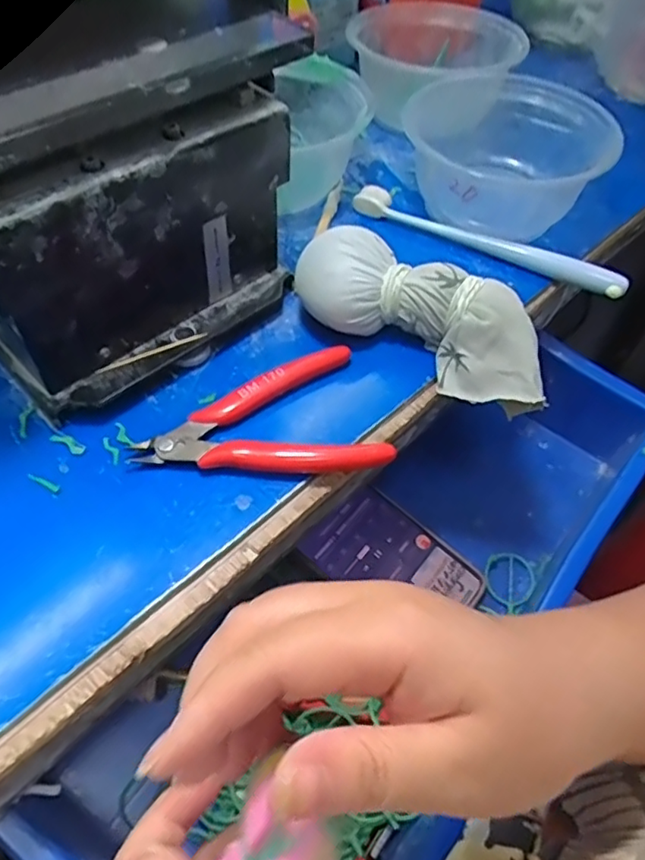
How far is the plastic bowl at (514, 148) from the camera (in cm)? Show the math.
Opposite edges: (406, 135), (624, 137)
Actual size parallel to the image plane ≈ 15.1 cm
Apparent size = √((624 − 406)² + (137 − 135)²) = 218 px
Focal length ≈ 610 px
Distance = focal length × actual size / apparent size = 610 × 15.1 / 218 = 42.3 cm
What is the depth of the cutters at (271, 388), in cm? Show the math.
Opposite edges: (130, 447), (348, 361)
Actual size parallel to the image plane ≈ 11.9 cm
Apparent size = √((348 − 130)² + (447 − 361)²) = 234 px
Distance = focal length × actual size / apparent size = 610 × 11.9 / 234 = 31.0 cm
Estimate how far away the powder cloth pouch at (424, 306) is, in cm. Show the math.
Opposite edges: (295, 268), (540, 365)
Actual size parallel to the image plane ≈ 14.3 cm
Apparent size = √((540 − 295)² + (365 − 268)²) = 264 px
Distance = focal length × actual size / apparent size = 610 × 14.3 / 264 = 33.0 cm
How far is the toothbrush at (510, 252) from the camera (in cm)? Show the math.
Opposite edges: (354, 195), (628, 289)
Actual size parallel to the image plane ≈ 19.0 cm
Apparent size = √((628 − 354)² + (289 − 195)²) = 290 px
Distance = focal length × actual size / apparent size = 610 × 19.0 / 290 = 40.0 cm
